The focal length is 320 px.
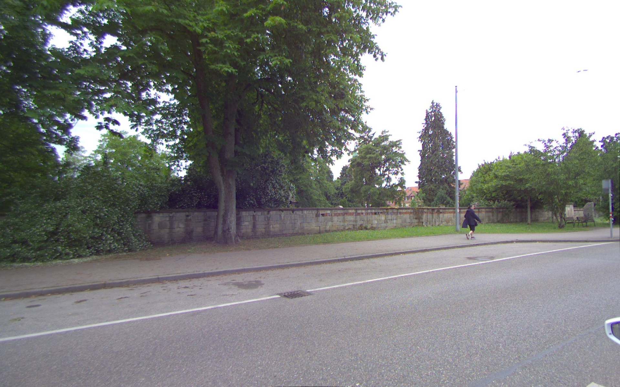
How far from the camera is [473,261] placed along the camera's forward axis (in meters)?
8.98

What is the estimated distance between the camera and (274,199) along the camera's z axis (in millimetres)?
16567

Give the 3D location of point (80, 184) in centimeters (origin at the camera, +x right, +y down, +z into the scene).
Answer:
(-689, -33, 944)

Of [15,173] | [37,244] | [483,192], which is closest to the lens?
[37,244]

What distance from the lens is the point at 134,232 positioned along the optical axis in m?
11.3

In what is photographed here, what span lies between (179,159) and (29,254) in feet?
30.4

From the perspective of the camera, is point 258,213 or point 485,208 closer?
point 258,213

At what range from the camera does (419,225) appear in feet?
66.6

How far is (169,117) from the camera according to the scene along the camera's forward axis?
1608cm

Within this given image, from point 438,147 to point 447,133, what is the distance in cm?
345

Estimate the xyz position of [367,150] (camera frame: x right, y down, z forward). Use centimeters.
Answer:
(923, -733, 5351)

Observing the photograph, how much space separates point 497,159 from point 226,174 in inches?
1155

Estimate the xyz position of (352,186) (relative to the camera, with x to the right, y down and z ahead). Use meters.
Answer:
(7.31, -1.58, 58.71)

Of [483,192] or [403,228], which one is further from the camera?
[483,192]

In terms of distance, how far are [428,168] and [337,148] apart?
148 feet

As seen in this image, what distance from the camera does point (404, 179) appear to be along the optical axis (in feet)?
198

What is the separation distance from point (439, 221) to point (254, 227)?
1422 centimetres

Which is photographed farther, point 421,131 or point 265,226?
point 421,131

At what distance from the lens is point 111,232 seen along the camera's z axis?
403 inches

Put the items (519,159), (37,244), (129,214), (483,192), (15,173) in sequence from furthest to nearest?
(483,192), (519,159), (15,173), (129,214), (37,244)

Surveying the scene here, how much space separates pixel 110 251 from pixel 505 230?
63.1 ft

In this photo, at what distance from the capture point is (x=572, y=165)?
21483 millimetres

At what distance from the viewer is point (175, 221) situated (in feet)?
43.1
